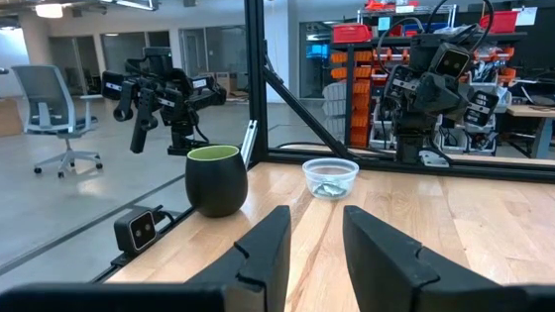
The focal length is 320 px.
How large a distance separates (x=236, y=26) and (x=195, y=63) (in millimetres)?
933

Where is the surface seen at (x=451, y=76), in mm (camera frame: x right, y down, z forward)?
(300, -136, 546)

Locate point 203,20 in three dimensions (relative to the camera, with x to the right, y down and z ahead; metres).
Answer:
(-1.220, -2.245, 5.367)

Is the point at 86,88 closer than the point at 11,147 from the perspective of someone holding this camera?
No

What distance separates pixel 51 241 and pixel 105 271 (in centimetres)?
221.3

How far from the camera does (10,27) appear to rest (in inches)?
198.80

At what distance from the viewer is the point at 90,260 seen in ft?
6.31

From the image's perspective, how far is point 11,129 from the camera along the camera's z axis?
4.63 meters

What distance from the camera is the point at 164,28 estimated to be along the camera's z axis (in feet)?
17.85

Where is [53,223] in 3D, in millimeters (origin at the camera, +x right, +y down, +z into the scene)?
(-1663, 500, 2375)

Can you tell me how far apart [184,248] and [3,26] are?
649.2 centimetres

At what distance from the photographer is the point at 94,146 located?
174.60 inches

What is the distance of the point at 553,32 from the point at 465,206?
4473 mm

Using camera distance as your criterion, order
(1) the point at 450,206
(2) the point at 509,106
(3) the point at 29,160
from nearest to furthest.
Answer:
(1) the point at 450,206 < (2) the point at 509,106 < (3) the point at 29,160

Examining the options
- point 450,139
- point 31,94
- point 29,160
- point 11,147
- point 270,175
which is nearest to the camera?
point 270,175

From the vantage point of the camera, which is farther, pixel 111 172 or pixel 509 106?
pixel 111 172

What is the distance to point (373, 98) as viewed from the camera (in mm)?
2473

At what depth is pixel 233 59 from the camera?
5.42 m

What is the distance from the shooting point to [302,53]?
5335 millimetres

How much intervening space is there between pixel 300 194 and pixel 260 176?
13.3 centimetres

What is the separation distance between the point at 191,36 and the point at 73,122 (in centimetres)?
295.9

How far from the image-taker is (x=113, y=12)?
17.590 feet

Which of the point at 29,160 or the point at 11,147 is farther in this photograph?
the point at 11,147
